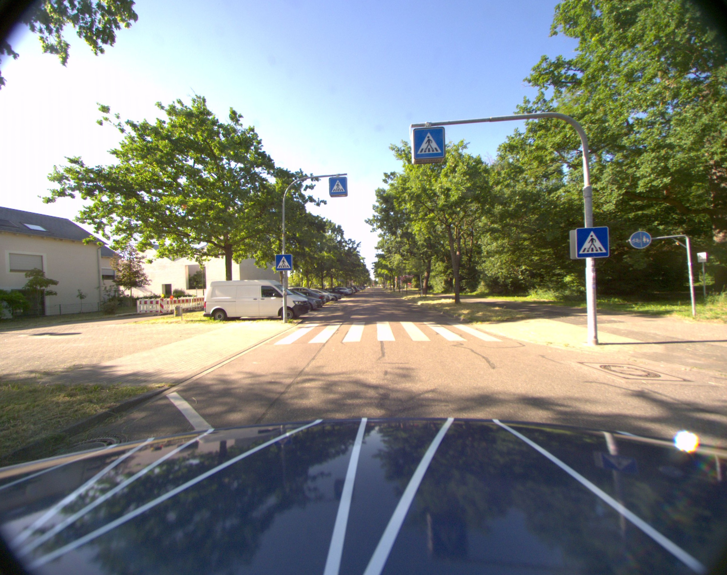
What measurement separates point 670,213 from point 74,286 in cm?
4739

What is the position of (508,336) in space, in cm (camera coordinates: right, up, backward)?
(469, -151, -836)

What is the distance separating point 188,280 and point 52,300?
23.3 meters

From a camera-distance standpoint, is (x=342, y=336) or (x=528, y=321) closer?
(x=342, y=336)

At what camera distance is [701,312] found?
979cm

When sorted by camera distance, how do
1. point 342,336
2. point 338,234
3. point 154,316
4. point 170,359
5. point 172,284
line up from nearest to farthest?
1. point 170,359
2. point 342,336
3. point 154,316
4. point 172,284
5. point 338,234

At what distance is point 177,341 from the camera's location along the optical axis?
873 centimetres

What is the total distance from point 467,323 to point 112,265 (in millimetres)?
37936

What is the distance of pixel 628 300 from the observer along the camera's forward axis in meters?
15.4

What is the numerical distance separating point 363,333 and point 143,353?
258 inches

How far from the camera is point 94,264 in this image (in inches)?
999

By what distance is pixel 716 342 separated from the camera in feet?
21.0

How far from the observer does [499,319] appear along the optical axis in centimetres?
1109

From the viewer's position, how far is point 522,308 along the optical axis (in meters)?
14.9

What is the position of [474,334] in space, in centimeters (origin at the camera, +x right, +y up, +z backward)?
(384, -154, -896)

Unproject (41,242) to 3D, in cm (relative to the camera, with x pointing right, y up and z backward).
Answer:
(-2772, 408, -2187)

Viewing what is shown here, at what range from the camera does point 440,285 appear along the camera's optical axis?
1774 inches

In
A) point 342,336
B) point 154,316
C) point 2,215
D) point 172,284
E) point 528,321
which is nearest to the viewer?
point 342,336

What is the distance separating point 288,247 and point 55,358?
21589mm

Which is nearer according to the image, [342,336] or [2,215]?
[342,336]

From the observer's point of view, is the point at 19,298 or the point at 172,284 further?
the point at 172,284

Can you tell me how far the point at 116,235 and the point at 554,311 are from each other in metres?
24.9

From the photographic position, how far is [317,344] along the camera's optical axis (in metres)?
7.65
